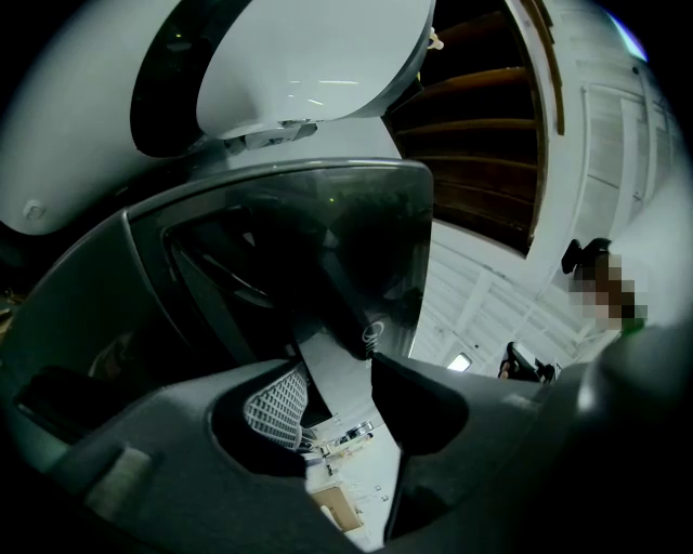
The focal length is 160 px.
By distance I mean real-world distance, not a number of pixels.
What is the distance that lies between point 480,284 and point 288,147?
2.139 meters

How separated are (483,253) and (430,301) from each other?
131.8cm

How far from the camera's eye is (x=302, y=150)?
1.112m

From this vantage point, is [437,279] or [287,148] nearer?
[287,148]

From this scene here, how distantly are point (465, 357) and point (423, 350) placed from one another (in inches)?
52.99

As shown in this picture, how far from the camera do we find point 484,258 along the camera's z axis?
1269 mm

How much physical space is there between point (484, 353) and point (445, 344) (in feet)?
1.923

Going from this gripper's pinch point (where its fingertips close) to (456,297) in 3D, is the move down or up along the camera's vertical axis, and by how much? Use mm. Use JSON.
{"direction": "down", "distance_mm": 265}

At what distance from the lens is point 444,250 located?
5.604 ft

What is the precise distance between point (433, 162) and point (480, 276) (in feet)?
4.006

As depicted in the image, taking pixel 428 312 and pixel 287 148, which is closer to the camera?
pixel 287 148

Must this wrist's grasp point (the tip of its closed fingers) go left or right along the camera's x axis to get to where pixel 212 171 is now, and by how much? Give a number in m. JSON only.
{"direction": "left", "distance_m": 1.022}

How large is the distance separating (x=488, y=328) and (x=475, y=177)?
1.688 metres

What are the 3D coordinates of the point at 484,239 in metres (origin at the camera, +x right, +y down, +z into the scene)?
(1.318, -0.320, 1.255)

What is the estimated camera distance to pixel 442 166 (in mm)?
1240

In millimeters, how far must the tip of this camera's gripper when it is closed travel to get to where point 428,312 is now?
2838

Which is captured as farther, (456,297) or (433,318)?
(433,318)

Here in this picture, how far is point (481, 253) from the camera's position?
4.234ft

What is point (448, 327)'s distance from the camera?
6.652 feet

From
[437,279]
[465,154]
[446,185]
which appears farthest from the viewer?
[437,279]

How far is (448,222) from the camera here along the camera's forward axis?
171.5 centimetres

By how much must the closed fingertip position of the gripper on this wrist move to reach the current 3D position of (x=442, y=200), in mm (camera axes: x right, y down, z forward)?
(1047, -845, 1427)

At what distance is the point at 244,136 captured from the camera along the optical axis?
61.0cm

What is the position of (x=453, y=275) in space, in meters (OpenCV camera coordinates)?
(1.424, 0.026, 1.927)

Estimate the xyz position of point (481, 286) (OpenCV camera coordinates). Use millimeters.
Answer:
(1381, 130, 1375)

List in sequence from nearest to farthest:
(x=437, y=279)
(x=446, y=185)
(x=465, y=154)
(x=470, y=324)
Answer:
1. (x=465, y=154)
2. (x=446, y=185)
3. (x=470, y=324)
4. (x=437, y=279)

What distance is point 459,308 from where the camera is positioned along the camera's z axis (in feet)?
6.273
